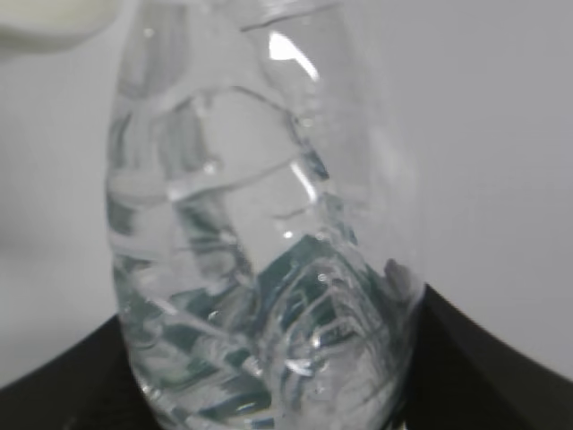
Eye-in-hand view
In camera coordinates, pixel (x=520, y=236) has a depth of 33cm.
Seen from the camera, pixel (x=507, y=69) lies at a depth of 36cm.
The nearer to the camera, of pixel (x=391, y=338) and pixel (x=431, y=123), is pixel (x=391, y=338).
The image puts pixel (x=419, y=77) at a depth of 39cm.
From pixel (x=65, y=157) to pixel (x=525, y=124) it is 33cm.
